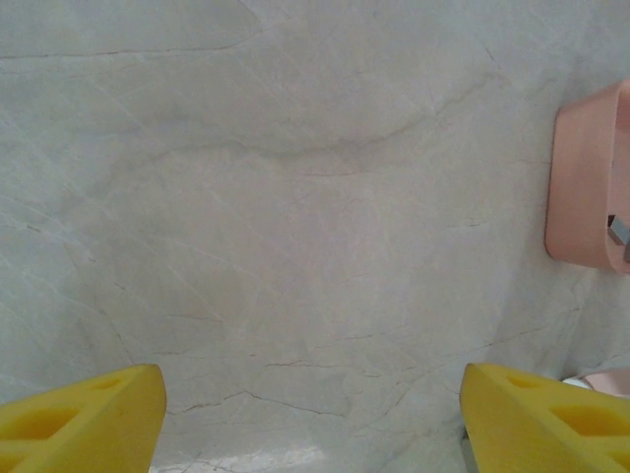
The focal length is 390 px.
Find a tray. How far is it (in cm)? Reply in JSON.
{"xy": [581, 187], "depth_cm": 25.5}
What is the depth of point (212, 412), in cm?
18.0
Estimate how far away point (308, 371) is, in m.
0.201
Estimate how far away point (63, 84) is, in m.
0.156
